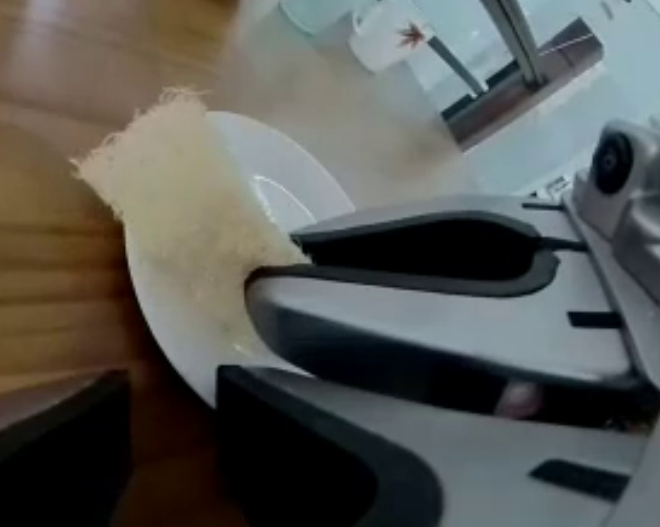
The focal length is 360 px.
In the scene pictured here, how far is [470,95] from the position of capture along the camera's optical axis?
1.324 meters

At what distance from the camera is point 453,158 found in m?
0.597

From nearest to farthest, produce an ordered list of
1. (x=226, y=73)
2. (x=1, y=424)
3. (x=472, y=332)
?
(x=1, y=424), (x=472, y=332), (x=226, y=73)

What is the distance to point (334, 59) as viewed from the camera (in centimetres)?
38.0

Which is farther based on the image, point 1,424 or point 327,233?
point 327,233

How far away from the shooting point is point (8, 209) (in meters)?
0.082

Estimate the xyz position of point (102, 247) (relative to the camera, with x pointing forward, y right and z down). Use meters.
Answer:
(0.107, -0.075, -0.004)

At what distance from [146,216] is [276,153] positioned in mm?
108

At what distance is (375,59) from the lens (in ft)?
1.463

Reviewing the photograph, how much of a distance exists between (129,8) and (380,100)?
330 mm

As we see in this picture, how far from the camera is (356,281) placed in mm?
106

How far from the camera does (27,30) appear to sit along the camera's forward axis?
0.101 metres

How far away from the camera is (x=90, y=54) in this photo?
12.7 centimetres

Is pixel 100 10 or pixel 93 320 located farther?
pixel 100 10

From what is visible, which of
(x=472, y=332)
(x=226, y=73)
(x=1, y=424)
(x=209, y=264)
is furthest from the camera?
(x=226, y=73)

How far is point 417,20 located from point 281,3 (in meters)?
0.168

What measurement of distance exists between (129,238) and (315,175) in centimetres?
13.1

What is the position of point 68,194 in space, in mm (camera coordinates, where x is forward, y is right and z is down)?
(102, -88, -22)

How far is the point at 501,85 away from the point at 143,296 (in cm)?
150.0

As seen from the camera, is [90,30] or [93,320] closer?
[93,320]

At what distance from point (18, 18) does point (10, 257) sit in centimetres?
12.0

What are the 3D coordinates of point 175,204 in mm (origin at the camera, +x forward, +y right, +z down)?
(101, -45, -17)

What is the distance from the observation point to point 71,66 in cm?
11.6
